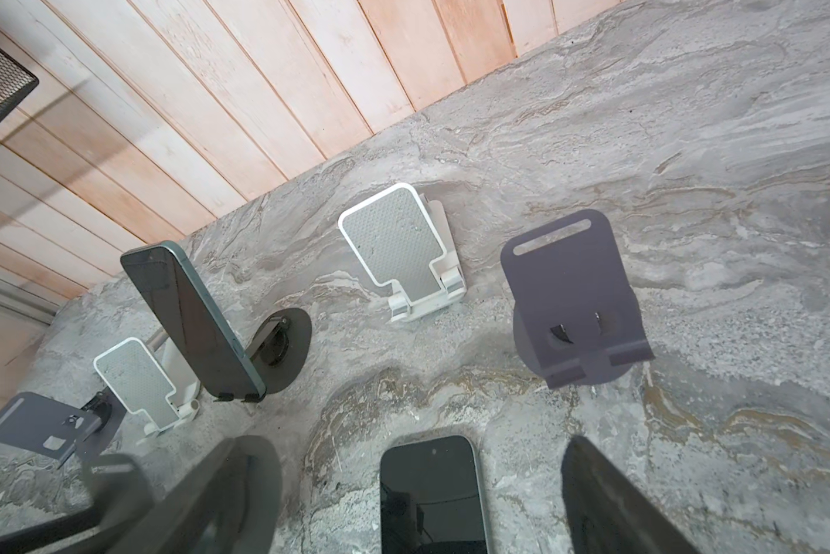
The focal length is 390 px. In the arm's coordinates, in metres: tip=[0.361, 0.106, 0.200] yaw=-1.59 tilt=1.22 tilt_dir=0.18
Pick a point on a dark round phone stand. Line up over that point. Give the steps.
Dark round phone stand: pixel (278, 347)
Spot straight below the gripper: (559, 531)
Error right in the picture ≈ -0.231 m
Error up in the picture ≈ 0.152 m
Picture right, in the arm's axes = (cos(yaw), sin(yaw)) = (cos(-1.59), sin(-1.59)) = (-0.019, -1.000)
Picture up, in the arm's axes = (-sin(yaw), cos(yaw)) = (1.000, -0.019)
Move = error right × picture right + error up × picture up = -0.231 × (-0.019, -1.000) + 0.152 × (1.000, -0.019) = (0.156, 0.228) m
Goal = tip + move = (0.361, 0.106) + (0.156, 0.228) = (0.517, 0.334) m
Length of the move = √(0.156² + 0.228²) = 0.276 m
Lined up before the move (within 0.02 m)? 0.276 ≥ 0.02, so no
